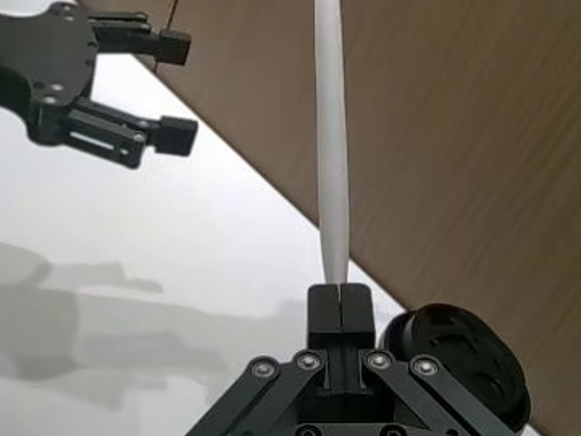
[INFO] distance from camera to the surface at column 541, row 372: 0.492 m.
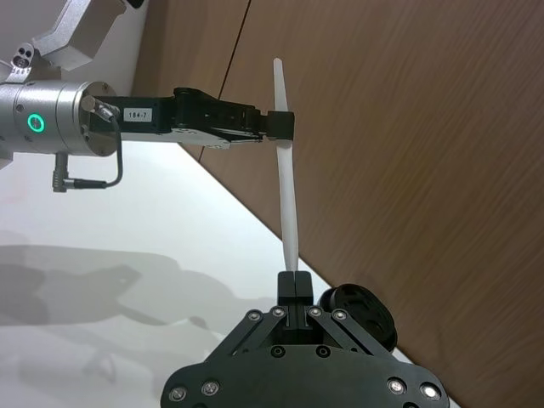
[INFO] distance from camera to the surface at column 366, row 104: 0.480 m.
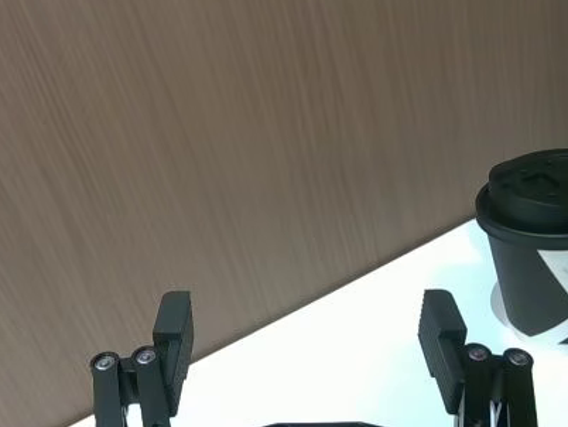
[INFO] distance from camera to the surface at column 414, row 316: 0.409 m.
